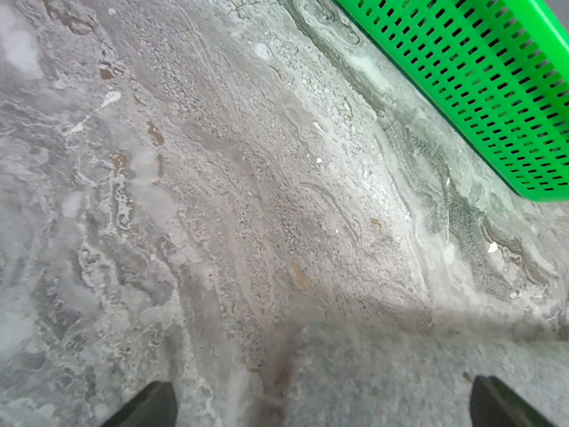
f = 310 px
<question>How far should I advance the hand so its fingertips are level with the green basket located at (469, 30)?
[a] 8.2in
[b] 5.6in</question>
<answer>[b]</answer>
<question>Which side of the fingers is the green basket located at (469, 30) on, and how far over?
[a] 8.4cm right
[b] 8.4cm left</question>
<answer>[a]</answer>
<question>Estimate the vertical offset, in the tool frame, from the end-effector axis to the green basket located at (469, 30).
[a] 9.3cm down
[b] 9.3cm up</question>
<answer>[b]</answer>
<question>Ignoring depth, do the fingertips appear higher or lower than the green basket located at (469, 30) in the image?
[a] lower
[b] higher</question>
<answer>[a]</answer>
